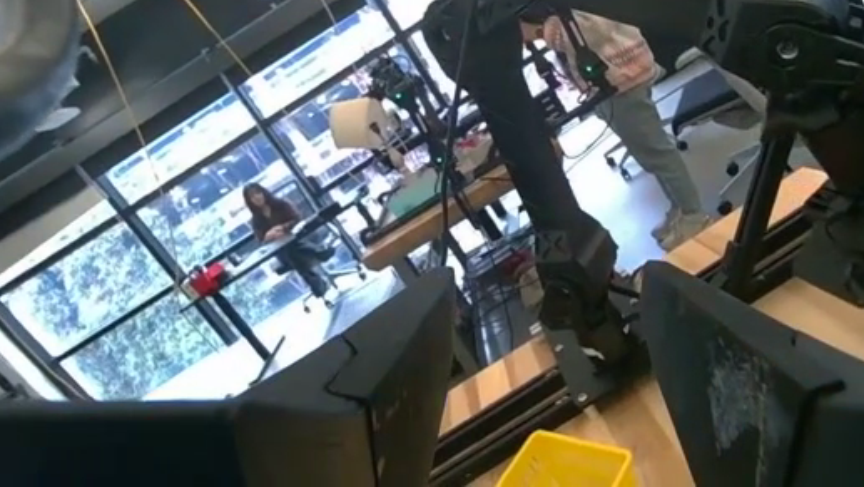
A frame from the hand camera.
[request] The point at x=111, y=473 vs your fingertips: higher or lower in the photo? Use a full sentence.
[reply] In the photo, the point at x=111, y=473 appears lower than the fingertips.
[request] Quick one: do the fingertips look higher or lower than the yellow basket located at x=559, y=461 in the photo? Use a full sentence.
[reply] In the photo, the fingertips appear higher than the yellow basket located at x=559, y=461.
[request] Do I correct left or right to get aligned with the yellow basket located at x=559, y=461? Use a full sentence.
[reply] With the gripper as reference, the yellow basket located at x=559, y=461 sits to the right.
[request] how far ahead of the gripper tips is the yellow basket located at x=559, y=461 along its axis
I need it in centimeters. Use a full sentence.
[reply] Counting only the direction the gripper points, the yellow basket located at x=559, y=461 is ahead of the jaw tips by 26.5 centimeters.
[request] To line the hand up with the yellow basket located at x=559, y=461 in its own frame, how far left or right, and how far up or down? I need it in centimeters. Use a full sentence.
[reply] The sideways and vertical offset from the gripper's axis to the yellow basket located at x=559, y=461 is 3.6 centimeters right and 32.7 centimeters down.
